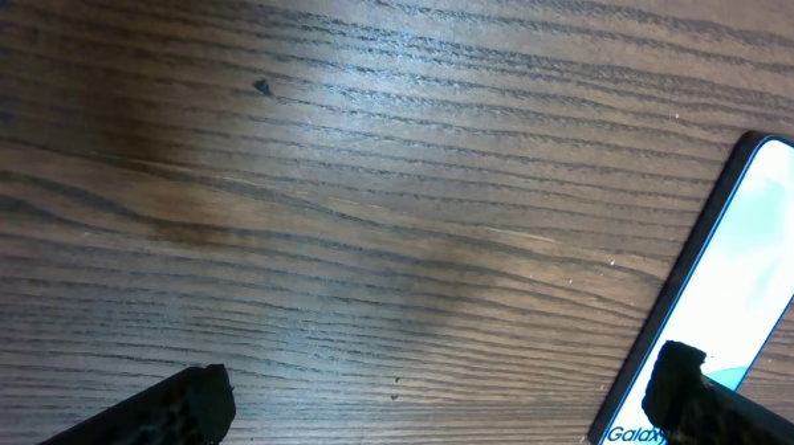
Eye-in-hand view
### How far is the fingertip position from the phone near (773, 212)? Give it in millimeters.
173 mm

